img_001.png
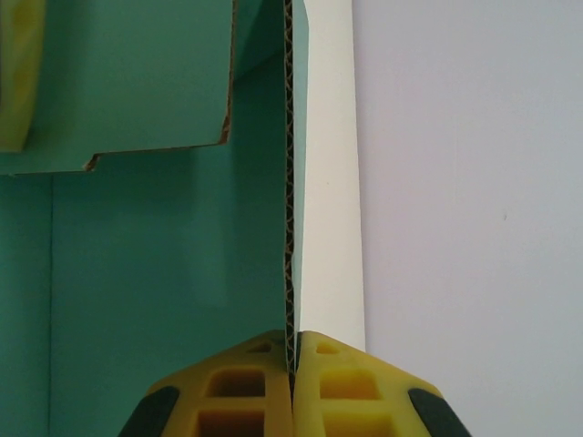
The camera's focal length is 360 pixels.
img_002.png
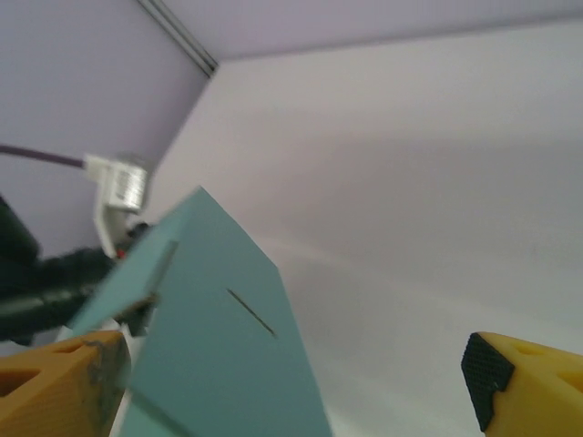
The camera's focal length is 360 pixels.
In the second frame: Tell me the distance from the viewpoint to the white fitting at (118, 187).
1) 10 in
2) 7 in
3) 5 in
1
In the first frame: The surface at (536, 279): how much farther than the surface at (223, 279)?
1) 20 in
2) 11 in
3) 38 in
2
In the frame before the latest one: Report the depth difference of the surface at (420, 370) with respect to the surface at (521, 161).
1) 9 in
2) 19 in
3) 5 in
3
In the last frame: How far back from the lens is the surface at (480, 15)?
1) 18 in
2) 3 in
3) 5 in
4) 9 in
1
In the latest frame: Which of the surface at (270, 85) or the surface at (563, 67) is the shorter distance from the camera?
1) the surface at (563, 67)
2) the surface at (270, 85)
1
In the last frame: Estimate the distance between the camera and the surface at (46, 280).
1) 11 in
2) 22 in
1
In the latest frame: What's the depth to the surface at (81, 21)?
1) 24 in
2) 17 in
1
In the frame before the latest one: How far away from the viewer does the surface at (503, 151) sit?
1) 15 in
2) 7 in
1
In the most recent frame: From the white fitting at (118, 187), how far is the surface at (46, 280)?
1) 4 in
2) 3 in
1
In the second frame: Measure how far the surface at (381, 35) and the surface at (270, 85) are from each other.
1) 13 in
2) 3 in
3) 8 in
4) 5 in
3
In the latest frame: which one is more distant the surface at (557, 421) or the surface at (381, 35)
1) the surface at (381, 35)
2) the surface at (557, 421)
1
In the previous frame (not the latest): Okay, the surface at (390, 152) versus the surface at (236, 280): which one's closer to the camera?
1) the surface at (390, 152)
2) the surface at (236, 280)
2
